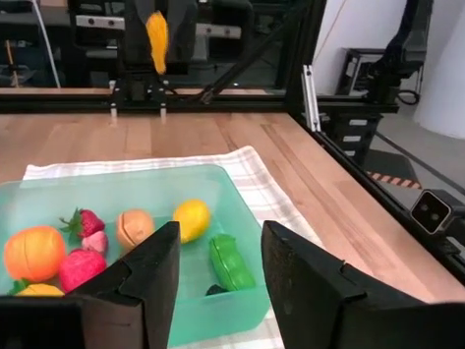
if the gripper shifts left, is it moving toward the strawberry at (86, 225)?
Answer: yes
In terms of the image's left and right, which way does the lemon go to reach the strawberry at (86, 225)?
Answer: left
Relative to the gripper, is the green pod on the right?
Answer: yes
